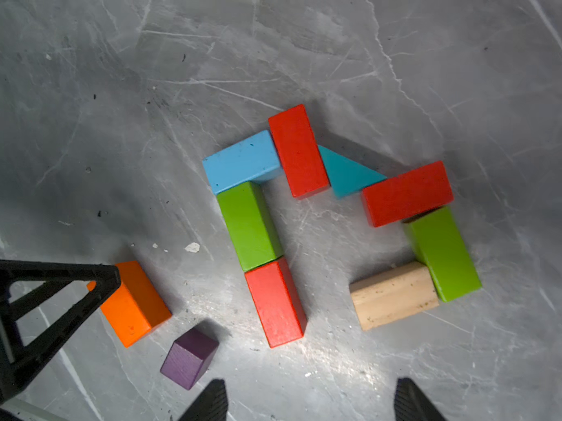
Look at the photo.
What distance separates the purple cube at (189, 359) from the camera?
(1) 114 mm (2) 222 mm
2
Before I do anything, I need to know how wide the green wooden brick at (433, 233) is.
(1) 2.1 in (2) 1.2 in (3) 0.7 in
2
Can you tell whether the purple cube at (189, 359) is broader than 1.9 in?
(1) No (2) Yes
1
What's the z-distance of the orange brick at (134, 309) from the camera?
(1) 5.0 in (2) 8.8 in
2
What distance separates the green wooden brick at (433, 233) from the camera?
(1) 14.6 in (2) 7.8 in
2
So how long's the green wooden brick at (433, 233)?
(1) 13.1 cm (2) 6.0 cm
2
